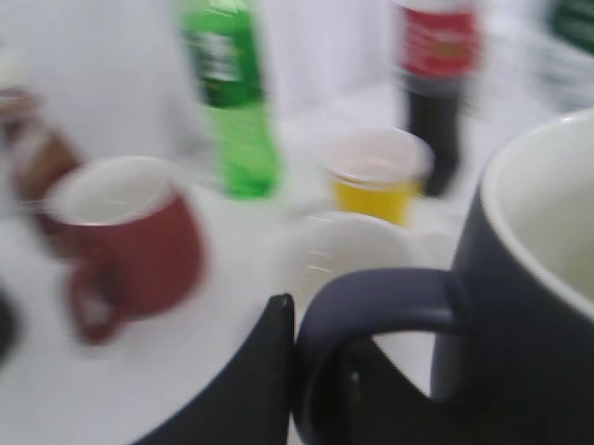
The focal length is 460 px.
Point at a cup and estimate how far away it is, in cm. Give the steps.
Location: (121, 201)
Opposite edges: (100, 161), (148, 314)
Span in the image = √((148 − 100)² + (314 − 161)²) = 160 px
Actual span ≈ 11.3 cm
Depth = focal length × actual span / span in the image = 460 × 11.3 / 160 = 32.5 cm
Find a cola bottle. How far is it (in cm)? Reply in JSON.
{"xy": [440, 28], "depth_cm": 33.0}
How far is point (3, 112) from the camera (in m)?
0.31
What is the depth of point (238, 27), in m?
0.33
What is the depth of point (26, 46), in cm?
37.4
